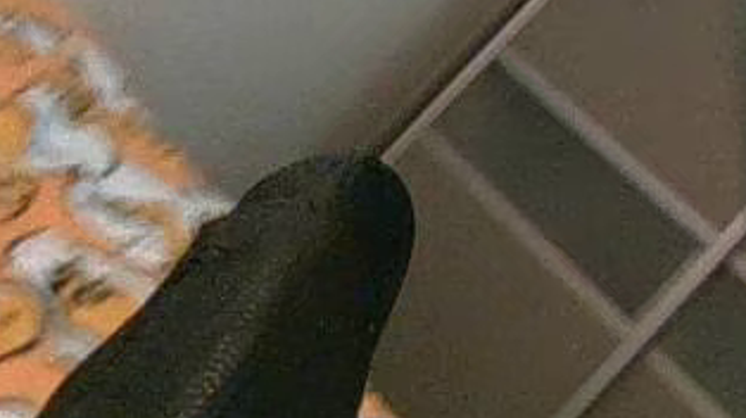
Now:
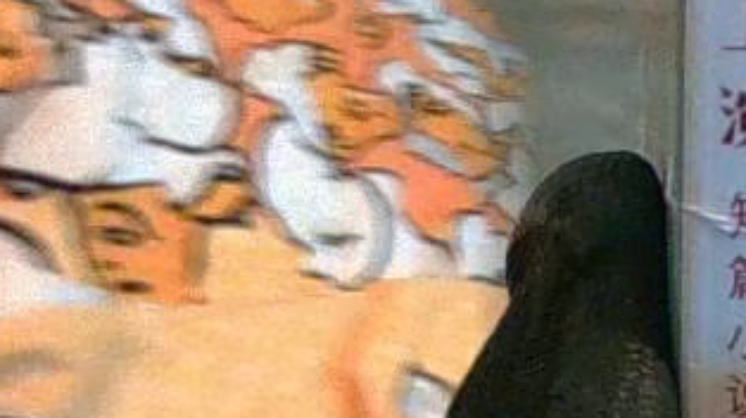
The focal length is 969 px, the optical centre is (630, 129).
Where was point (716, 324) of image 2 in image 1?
moved
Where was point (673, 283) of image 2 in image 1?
on the gripper
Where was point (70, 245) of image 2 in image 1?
out of view
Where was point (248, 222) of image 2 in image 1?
out of view
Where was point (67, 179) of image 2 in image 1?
out of view
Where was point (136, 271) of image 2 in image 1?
out of view
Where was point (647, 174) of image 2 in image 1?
on the gripper
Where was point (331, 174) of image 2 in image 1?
out of view
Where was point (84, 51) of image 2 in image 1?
out of view
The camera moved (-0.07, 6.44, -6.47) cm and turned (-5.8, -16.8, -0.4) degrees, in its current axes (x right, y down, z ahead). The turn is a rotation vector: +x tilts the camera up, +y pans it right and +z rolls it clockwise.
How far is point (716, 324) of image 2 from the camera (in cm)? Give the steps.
Match in image 1: it moved, so can't triangulate
Depth by eye: about 6.5 cm
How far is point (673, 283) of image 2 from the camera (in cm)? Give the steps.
Match in image 1: it moves with the camera, so can't triangulate
Depth by eye: about 6.9 cm
